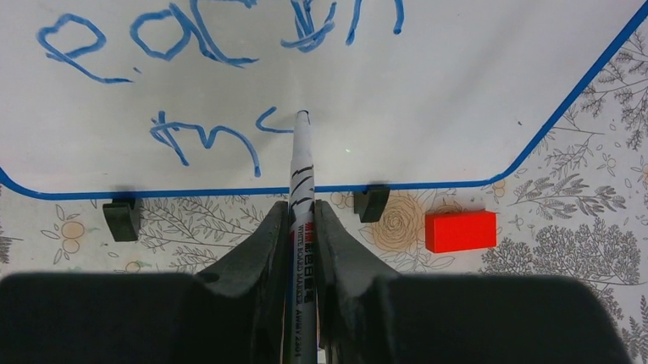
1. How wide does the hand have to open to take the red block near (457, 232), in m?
~0.026 m.
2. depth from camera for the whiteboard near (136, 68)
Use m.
~0.149 m.
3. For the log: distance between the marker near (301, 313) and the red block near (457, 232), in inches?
~7.5 in.
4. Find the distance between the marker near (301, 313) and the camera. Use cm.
~10.5 cm.
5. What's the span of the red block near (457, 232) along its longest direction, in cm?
~5.3 cm.
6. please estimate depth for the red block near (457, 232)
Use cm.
~26.0 cm.
